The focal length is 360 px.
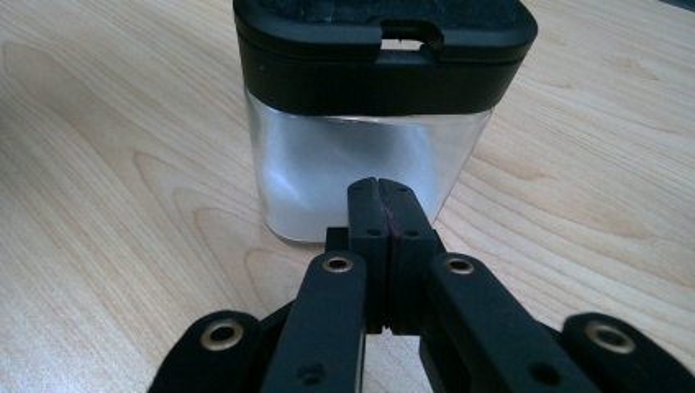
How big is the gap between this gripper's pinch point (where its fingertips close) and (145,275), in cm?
8.4

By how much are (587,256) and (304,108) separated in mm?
139

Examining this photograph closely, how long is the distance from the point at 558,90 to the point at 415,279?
8.43 inches

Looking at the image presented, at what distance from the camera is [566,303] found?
136 millimetres

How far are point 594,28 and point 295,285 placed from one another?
0.330 m

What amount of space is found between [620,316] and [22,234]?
22.7 cm

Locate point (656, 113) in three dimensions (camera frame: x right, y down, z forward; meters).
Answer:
(0.197, -0.053, 0.225)

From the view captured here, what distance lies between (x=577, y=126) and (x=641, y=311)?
0.114 m

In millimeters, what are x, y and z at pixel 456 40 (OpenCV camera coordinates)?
(24, -34, 77)

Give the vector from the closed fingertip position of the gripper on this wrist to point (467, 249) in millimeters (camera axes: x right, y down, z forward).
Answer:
(41, 15, 34)

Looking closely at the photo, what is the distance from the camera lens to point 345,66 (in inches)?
3.01

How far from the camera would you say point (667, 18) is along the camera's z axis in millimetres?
325

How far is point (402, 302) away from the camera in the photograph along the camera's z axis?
0.080 metres

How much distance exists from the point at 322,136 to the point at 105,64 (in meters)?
0.178

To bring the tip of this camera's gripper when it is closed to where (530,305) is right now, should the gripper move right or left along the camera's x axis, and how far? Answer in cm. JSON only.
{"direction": "right", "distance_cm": 6.0}

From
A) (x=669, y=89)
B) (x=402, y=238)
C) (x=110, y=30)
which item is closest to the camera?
(x=402, y=238)

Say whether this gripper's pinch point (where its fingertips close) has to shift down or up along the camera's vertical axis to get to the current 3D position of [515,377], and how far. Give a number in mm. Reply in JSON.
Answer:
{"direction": "down", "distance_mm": 17}

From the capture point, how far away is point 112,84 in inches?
7.49

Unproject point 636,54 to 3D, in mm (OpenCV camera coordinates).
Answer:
(225, -110, 275)

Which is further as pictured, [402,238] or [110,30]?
[110,30]

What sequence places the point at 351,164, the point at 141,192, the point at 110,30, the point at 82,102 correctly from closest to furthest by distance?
the point at 351,164
the point at 141,192
the point at 82,102
the point at 110,30

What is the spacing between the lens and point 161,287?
0.407 ft

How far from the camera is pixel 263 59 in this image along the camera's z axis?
7.7 centimetres

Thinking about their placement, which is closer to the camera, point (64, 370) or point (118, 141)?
point (64, 370)

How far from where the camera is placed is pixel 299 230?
12.7cm

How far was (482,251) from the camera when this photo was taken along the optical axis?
5.78 inches

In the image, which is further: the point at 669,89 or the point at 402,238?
the point at 669,89
